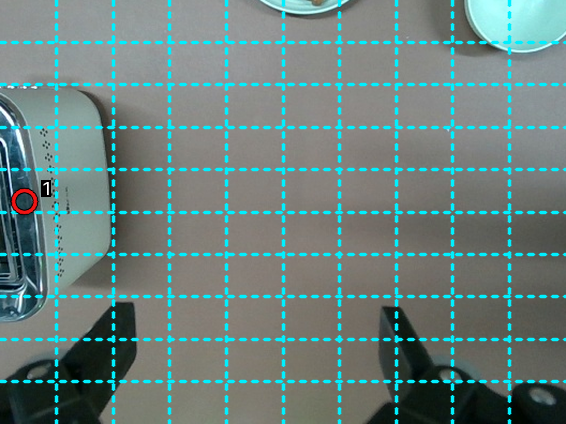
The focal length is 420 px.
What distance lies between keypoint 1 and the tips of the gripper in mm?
361 millimetres
